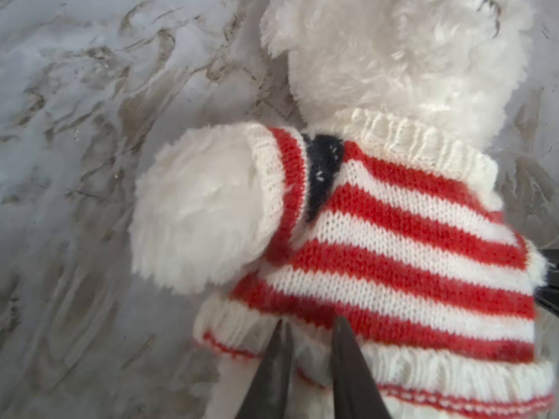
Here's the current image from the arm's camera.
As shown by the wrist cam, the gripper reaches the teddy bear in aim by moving up.
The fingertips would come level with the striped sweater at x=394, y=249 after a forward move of 19 millimeters.
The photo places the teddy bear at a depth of 102 millimeters.
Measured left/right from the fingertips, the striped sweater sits 30 millimeters to the right.
